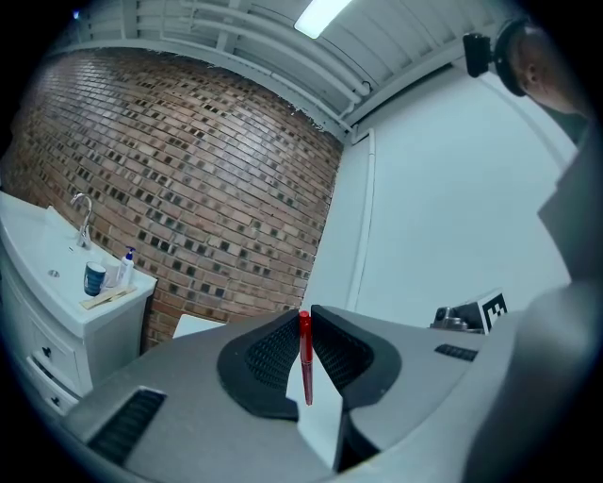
### In terms of depth, which comes first from the camera: the spot at (352,151) or the spot at (335,245)?
A) the spot at (352,151)
B) the spot at (335,245)
B)

### Depth to the spot at (215,277), please.
A) 660 millimetres
B) 927 millimetres
A)

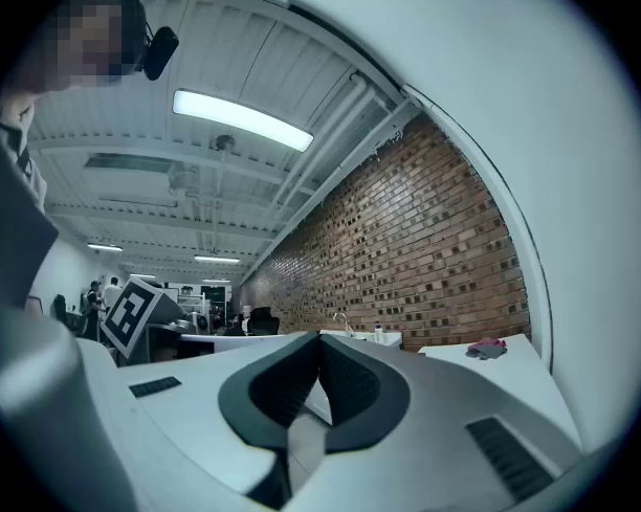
### In terms of depth, which comes first from the camera: the spot at (210,237) or the spot at (306,319)?
A) the spot at (306,319)
B) the spot at (210,237)
A)

### Depth to the spot at (314,202), please.
A) 1137 millimetres
B) 2069 millimetres
B)

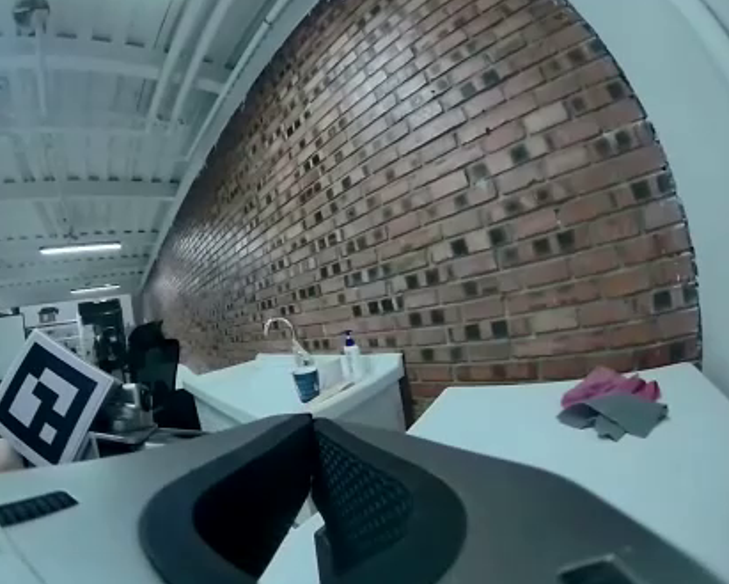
### In terms of depth, which comes first from the camera: the spot at (240,231) or the spot at (100,215)?
A) the spot at (100,215)
B) the spot at (240,231)
B)

### Depth to the spot at (181,251), please.
A) 1165 millimetres
B) 2399 millimetres
C) 10180 millimetres
D) 4942 millimetres
B)

